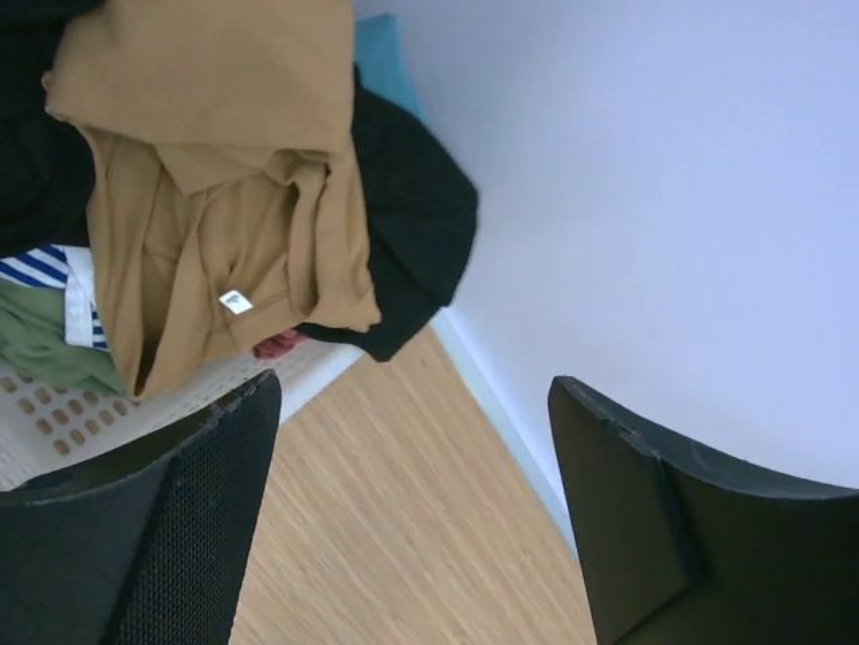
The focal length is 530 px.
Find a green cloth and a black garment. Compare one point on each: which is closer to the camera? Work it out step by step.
Green cloth: at (34, 348), depth ≈ 29.2 cm
Black garment: at (419, 195), depth ≈ 37.8 cm
Depths: 29.2 < 37.8
Closer: green cloth
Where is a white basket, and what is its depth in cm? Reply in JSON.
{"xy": [55, 429], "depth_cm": 31.5}
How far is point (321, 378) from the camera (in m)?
0.321
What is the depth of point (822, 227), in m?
0.304
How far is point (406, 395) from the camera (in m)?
0.495
